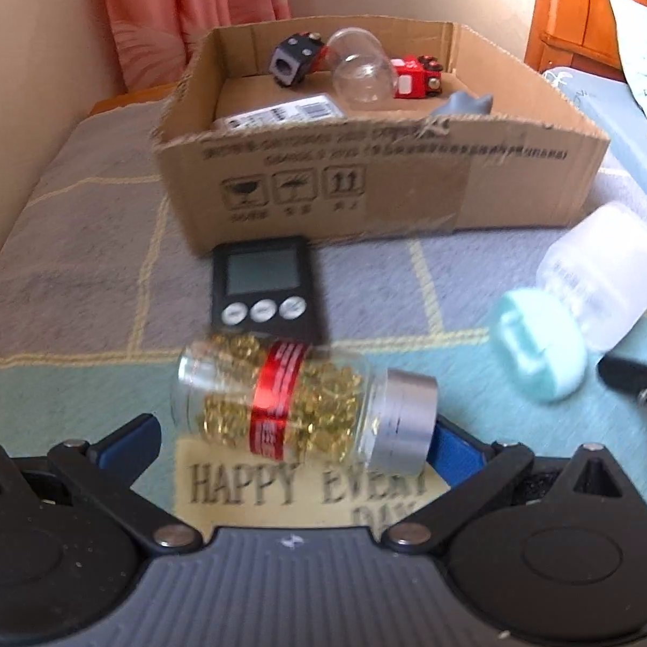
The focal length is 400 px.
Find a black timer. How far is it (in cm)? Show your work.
Location: (265, 290)
Endpoints: (212, 298), (315, 289)
Apparent size = √((315 − 212)² + (298 − 289)²) = 103 px
Physical size ≈ 5.1 cm
Depth = focal length × physical size ÷ apparent size = 400 × 5.1 ÷ 103 = 19.8 cm
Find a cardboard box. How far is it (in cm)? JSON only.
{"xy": [390, 172], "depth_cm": 17.9}
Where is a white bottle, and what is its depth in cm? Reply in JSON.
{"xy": [607, 269], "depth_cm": 15.2}
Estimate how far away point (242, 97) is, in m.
0.31
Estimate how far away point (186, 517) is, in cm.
14.7
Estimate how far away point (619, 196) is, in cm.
24.4
